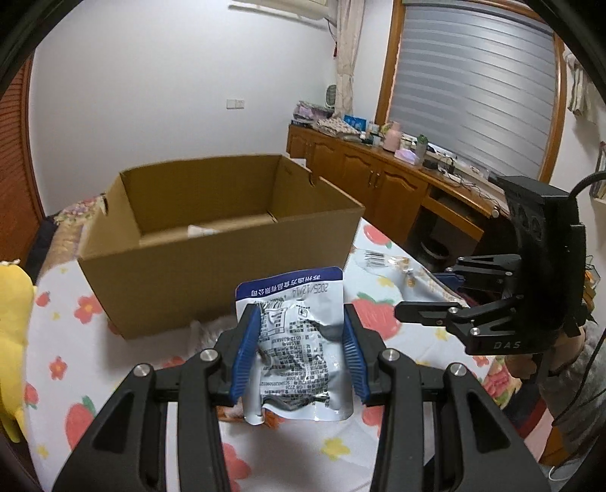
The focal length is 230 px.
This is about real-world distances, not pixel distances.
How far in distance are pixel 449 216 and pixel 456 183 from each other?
0.308 metres

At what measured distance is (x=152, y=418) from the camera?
4.8 cm

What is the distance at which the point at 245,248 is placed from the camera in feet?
0.693

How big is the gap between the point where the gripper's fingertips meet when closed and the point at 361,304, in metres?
0.204

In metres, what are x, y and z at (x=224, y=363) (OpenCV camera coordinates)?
(-0.028, 0.041, 0.074)

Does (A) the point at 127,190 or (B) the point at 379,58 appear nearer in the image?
(A) the point at 127,190

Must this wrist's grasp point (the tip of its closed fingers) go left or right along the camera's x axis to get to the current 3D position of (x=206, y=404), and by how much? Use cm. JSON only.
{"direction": "left", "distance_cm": 2.7}

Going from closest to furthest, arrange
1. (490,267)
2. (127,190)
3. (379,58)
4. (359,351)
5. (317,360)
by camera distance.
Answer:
1. (359,351)
2. (317,360)
3. (490,267)
4. (127,190)
5. (379,58)

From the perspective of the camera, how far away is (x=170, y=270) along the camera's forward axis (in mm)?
181

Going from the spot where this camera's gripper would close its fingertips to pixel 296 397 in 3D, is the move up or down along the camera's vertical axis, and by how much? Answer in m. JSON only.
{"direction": "down", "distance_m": 0.037}

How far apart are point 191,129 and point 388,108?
5.565 ft

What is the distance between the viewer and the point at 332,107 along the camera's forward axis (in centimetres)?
199.8

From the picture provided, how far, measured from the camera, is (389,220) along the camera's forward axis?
4.874 ft

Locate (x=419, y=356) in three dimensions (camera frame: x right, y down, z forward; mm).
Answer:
(151, 134, 248)

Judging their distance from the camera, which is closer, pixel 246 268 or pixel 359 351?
pixel 359 351

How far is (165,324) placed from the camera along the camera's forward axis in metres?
0.218

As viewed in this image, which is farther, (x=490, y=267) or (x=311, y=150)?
(x=311, y=150)

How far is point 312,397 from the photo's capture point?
0.098m

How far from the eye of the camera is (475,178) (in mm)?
1196

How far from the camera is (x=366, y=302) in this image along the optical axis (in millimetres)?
315

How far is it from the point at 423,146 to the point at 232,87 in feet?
5.351

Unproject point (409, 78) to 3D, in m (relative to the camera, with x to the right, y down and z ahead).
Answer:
(0.892, -1.426, 1.373)

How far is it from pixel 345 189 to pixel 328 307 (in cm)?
174.9

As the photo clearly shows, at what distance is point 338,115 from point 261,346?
2203 mm

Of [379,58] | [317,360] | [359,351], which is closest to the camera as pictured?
[359,351]

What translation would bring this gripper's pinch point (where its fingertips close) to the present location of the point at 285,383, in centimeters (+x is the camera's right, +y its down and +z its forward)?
(-0.8, 3.0, -2.9)

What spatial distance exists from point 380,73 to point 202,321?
86.68 inches
